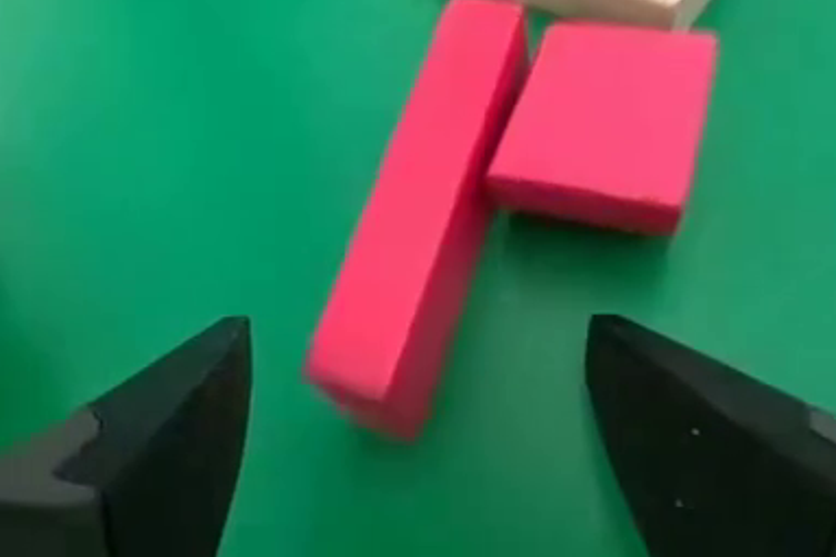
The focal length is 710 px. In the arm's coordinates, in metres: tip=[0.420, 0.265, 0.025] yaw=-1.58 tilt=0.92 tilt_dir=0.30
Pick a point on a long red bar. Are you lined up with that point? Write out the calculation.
Long red bar: pixel (415, 208)
Going straight down, the gripper lands at: (415, 344)
Offset right in the picture ≈ 0.002 m
Offset up in the picture ≈ 0.021 m
Picture right, in the arm's axes = (cos(yaw), sin(yaw)) = (cos(-1.58), sin(-1.58)) = (-0.009, -1.000)
Picture up, in the arm's axes = (-sin(yaw), cos(yaw)) = (1.000, -0.009)
Move = offset right * picture right + offset up * picture up = 0.002 * (-0.009, -1.000) + 0.021 * (1.000, -0.009) = (0.021, -0.002) m
Goal = tip + move = (0.420, 0.265) + (0.021, -0.002) = (0.441, 0.263) m
Distance to move = sqrt(0.021^2 + (-0.002)^2) = 0.021 m
Lined up (within 0.02 m)? 0.021 >= 0.02, so no
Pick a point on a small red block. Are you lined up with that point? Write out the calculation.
Small red block: pixel (605, 121)
Going straight down, the gripper lands at: (415, 344)
Offset right in the picture ≈ 0.034 m
Offset up in the picture ≈ 0.035 m
Picture right, in the arm's axes = (cos(yaw), sin(yaw)) = (cos(-1.58), sin(-1.58)) = (-0.009, -1.000)
Picture up, in the arm's axes = (-sin(yaw), cos(yaw)) = (1.000, -0.009)
Move = offset right * picture right + offset up * picture up = 0.034 * (-0.009, -1.000) + 0.035 * (1.000, -0.009) = (0.035, -0.034) m
Goal = tip + move = (0.420, 0.265) + (0.035, -0.034) = (0.455, 0.231) m
Distance to move = sqrt(0.035^2 + (-0.034)^2) = 0.049 m
Lined up (within 0.02 m)? 0.049 >= 0.02, so no
